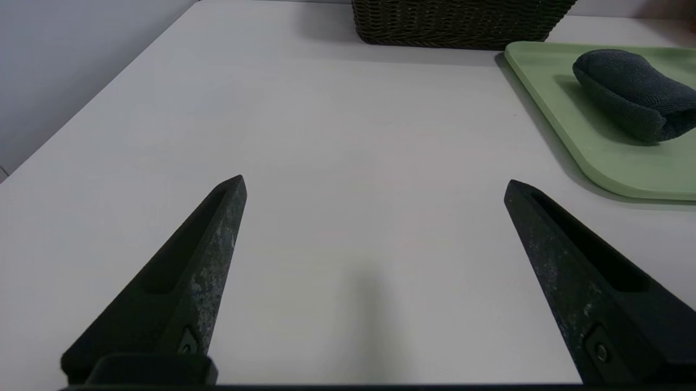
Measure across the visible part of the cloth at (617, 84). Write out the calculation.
Actual size ≈ 12.3 cm
Endpoints: (577, 59), (689, 130)
Apparent size = √((689 − 577)² + (130 − 59)²) = 133 px
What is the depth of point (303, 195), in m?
0.245
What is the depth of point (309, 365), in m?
0.164
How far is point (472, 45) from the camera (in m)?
0.430
